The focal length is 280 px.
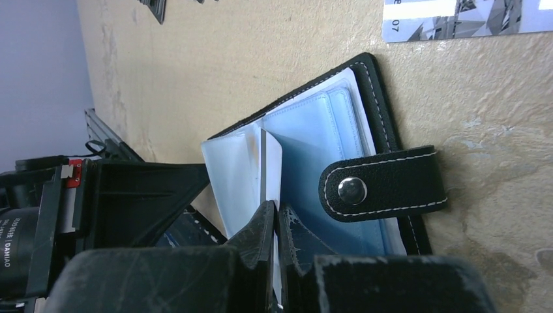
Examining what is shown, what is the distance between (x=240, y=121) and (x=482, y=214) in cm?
14.4

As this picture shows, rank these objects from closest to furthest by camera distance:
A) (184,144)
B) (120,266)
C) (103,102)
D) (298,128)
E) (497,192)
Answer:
(120,266)
(497,192)
(298,128)
(184,144)
(103,102)

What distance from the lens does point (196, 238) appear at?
289mm

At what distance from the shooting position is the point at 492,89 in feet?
0.284

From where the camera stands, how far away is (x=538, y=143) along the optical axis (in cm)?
8.1

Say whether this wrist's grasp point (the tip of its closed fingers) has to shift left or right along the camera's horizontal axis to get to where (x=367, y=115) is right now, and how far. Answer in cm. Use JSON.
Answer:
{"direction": "right", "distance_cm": 3.7}

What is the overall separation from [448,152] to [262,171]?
0.307 ft

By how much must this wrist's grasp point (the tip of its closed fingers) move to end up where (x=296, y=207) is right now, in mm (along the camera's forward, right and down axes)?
(12, 10, 0)

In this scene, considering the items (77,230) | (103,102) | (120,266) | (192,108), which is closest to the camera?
(120,266)

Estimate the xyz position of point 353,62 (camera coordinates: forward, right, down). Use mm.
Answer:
(117, 30, -41)

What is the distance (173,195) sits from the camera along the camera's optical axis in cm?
21.4

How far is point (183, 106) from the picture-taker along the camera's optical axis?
258mm

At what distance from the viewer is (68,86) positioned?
0.607 m

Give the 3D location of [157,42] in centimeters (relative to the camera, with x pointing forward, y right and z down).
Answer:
(27.7, -12.2, -11.6)

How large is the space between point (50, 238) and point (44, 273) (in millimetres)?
19

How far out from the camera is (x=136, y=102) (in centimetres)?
36.4

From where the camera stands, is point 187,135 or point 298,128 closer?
point 298,128

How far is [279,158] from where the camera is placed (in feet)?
0.478

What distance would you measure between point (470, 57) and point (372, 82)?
0.033 metres

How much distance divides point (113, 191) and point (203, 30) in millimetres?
133

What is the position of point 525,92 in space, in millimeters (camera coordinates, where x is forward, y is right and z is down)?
(81, 70, -20)

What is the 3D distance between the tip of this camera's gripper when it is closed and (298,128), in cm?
4.4

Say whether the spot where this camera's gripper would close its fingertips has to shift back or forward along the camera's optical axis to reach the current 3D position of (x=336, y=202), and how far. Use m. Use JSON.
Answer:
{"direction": "back", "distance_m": 0.038}

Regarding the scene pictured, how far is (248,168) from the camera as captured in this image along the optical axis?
7.39 inches

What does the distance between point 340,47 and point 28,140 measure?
0.729 meters

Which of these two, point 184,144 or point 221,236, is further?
point 184,144

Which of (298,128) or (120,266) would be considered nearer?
(120,266)
